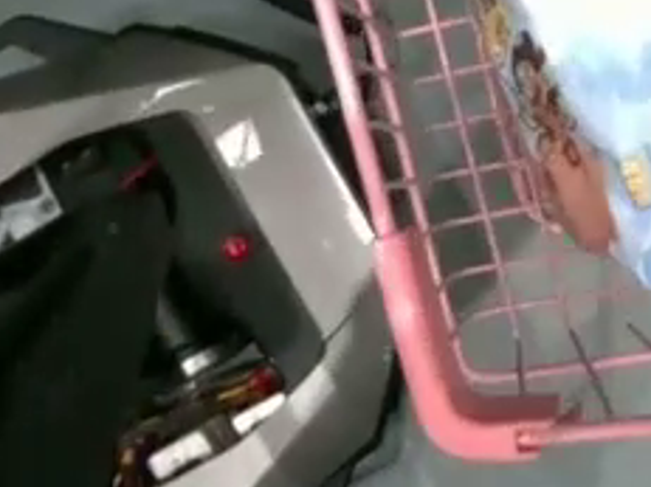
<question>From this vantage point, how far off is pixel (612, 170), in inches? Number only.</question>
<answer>11.3</answer>
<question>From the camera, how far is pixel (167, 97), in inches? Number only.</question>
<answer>33.5</answer>
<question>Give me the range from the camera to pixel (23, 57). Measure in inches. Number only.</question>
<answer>36.6</answer>
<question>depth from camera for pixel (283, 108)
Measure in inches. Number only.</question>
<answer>32.6</answer>
